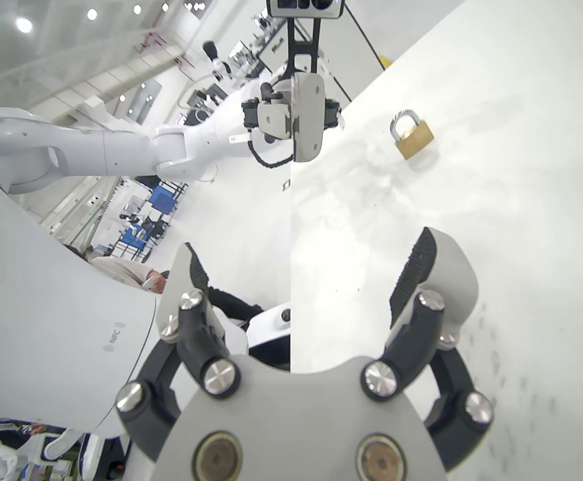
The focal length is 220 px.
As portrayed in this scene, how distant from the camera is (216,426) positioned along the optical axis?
4.7 centimetres

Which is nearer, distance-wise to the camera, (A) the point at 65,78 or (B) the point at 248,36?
(A) the point at 65,78

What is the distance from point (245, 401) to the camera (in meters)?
0.052

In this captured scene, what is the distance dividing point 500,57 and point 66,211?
21.659 ft

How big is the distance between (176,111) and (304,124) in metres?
6.226

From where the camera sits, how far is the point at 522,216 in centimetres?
17.4

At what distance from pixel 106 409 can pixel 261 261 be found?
1.787m

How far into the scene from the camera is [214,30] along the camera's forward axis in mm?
4589

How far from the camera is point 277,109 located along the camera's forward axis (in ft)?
0.505

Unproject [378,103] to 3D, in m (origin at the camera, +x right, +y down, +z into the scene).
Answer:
(0.174, -0.255, 0.439)

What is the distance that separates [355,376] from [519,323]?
0.170 m

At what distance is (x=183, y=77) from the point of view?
16.166 ft

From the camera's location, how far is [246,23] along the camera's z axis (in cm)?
464.4

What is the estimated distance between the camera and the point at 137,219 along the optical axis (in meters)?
4.936

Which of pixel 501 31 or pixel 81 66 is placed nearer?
pixel 501 31

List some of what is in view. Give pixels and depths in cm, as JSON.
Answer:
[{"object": "steel shackle", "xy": [393, 125], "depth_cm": 28.1}]

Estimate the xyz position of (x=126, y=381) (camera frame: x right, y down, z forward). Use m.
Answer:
(-0.225, 0.206, 0.271)

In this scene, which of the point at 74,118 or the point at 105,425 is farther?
the point at 74,118
